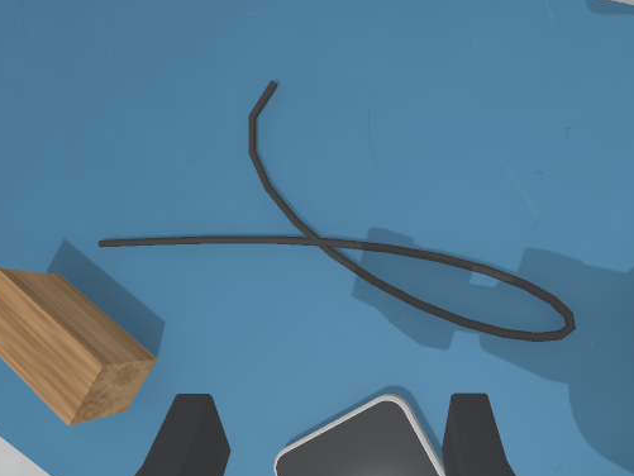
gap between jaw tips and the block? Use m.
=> From the end effector fingertips to the block it is 0.169 metres.
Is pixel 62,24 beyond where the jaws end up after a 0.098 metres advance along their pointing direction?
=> Yes.
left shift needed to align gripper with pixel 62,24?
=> Yes.
